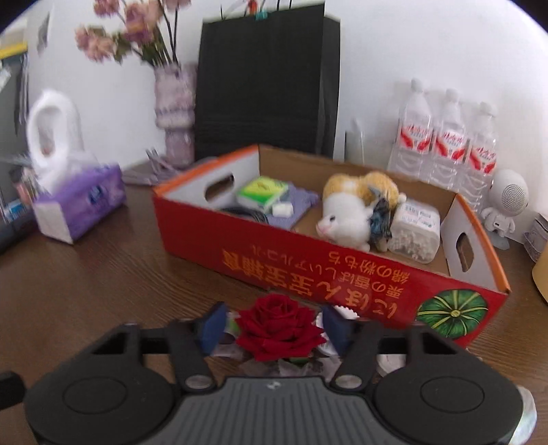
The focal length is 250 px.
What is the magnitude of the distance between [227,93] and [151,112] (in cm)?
36.9

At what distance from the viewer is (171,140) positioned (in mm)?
494

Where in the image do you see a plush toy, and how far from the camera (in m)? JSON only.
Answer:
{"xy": [346, 212], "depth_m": 0.268}

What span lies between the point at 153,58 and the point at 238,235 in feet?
1.61

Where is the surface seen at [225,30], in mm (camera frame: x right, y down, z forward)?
(-88, -378, 321)

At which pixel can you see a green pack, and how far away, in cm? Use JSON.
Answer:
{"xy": [262, 190], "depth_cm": 34.4}

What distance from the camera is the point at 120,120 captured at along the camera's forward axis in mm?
664

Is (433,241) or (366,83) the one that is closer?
(433,241)

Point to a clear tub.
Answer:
(416, 228)

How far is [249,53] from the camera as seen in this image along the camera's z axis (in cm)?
32.8

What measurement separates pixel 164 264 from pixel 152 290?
0.128ft

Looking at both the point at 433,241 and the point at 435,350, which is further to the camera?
the point at 433,241

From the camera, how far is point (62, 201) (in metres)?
0.23

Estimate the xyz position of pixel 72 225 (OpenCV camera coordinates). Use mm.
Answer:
(-269, -27, 259)

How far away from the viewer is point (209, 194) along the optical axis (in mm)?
313

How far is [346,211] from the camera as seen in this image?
0.27 meters

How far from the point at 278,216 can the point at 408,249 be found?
166mm

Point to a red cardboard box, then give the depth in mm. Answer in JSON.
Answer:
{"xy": [308, 270], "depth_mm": 187}

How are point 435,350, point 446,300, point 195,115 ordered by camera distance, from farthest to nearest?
point 195,115 > point 446,300 > point 435,350

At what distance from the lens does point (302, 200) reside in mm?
357

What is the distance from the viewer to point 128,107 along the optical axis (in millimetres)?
624
